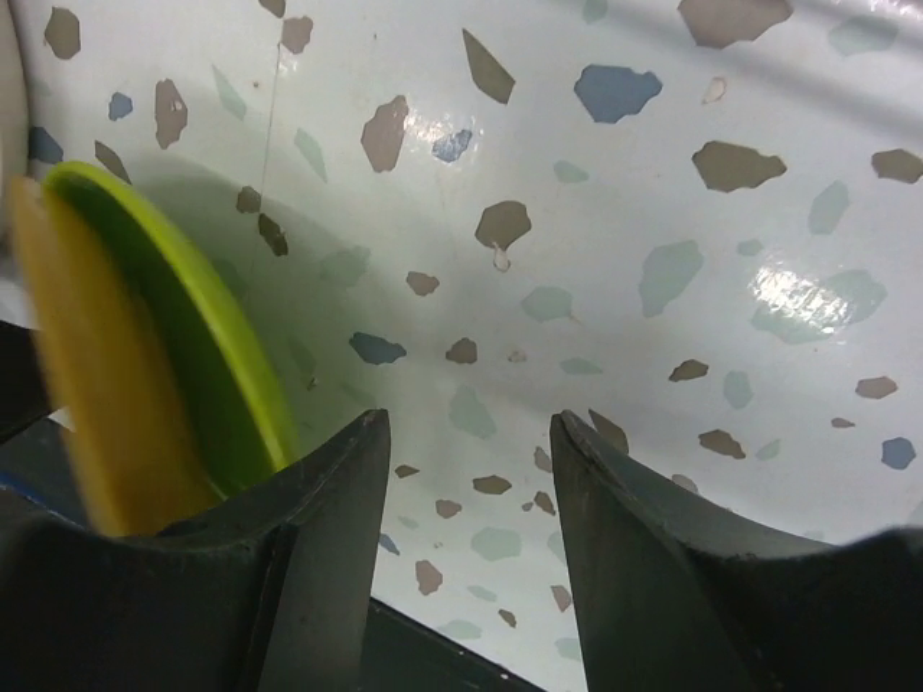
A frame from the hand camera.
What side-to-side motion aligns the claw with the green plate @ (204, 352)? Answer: 7.3 cm to the left
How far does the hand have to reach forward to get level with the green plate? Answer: 1.9 cm
